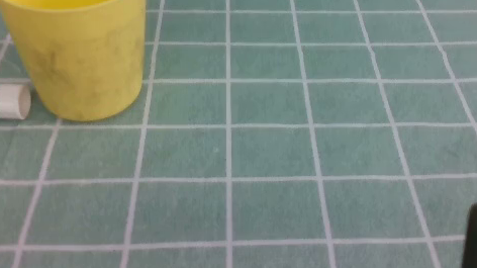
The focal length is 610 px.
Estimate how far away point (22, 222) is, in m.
0.304
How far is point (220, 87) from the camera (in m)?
0.390
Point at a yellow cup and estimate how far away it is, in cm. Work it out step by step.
Pixel: (73, 24)
Endpoints: (7, 28), (145, 28)
Span in pixels = 145 - 7 = 138 px
Real span: about 7.1 cm
Distance from the camera = focal length * real span / span in pixels = 610 * 7.1 / 138 = 31.4 cm
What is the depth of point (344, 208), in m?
0.319
